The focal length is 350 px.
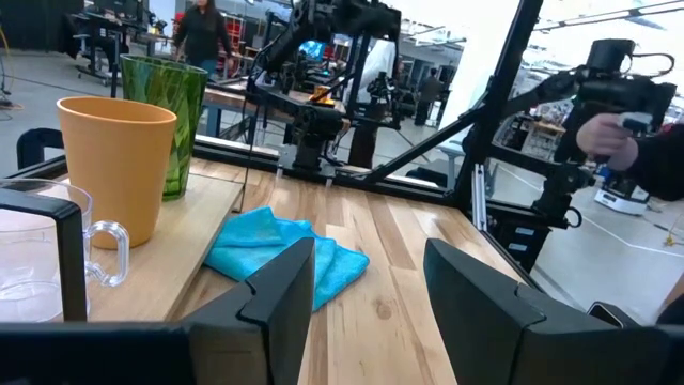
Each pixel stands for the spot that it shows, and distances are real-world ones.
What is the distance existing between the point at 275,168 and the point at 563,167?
2.150ft

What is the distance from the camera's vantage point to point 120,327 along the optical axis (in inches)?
1.39

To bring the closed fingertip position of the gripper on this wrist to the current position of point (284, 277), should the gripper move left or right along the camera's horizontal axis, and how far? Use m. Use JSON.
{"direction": "left", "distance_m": 0.023}

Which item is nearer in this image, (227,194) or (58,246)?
(58,246)

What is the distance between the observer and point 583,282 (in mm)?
2517

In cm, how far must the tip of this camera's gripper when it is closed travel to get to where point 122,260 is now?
19.2

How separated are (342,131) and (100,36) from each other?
225.15 inches

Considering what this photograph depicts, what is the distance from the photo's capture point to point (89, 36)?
190.27 inches

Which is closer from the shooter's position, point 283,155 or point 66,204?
point 66,204

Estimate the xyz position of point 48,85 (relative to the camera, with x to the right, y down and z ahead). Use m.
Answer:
(-3.505, -1.312, 4.057)

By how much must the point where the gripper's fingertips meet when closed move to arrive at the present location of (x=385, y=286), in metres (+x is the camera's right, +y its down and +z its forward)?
(0.042, 0.095, 0.328)

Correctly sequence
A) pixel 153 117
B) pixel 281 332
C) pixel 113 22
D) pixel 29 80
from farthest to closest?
1. pixel 113 22
2. pixel 29 80
3. pixel 153 117
4. pixel 281 332

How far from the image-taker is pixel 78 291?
0.450ft

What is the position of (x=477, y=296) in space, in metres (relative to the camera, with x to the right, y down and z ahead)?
(0.029, 0.022, 0.075)

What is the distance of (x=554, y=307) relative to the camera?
0.216 feet

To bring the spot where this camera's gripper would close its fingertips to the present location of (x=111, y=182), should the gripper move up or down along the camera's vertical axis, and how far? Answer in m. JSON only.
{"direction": "up", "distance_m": 0.030}

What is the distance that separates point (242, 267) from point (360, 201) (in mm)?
369

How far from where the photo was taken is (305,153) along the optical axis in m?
0.751

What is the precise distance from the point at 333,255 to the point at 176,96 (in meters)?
0.263

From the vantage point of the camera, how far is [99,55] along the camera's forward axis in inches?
193.77

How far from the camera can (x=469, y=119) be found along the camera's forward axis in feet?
2.421

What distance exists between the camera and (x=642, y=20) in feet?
11.964

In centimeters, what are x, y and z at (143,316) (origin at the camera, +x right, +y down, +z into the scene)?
(-14.0, 8.4, 24.0)

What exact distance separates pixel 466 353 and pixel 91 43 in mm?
6398

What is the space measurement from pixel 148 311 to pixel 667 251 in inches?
178.66

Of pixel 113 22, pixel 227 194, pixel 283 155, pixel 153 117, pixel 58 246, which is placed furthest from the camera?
pixel 113 22

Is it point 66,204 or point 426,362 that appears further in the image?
point 426,362
